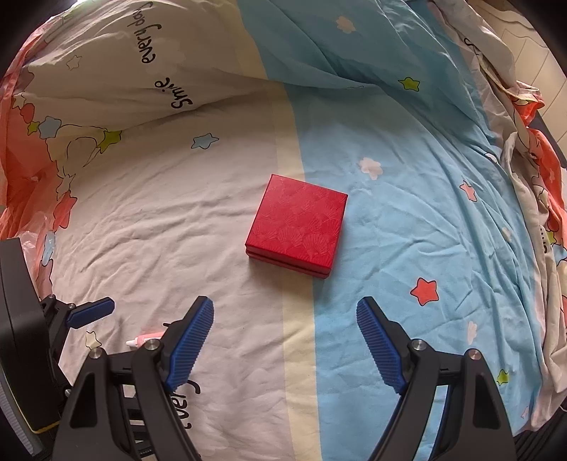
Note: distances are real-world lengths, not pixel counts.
[request] How much distance lies between the point at x=230, y=129 and the point at x=342, y=111, point to point?
[reply] Around 14.7 cm, point to point.
[request] How much distance lies between the point at x=338, y=65 and the point at x=293, y=146, point to point?
[reply] Around 14.0 cm, point to point.
[request] How much distance lies between the point at x=296, y=80 and the point at x=433, y=303, point to point?
[reply] Around 29.9 cm, point to point.
[request] depth check: the point at x=230, y=129 vs the point at x=433, y=303, which is farther
[reply] The point at x=230, y=129 is further away.
[request] The point at x=293, y=146 and the point at x=262, y=413: which is further from the camera?
[reply] The point at x=293, y=146 lies farther out.
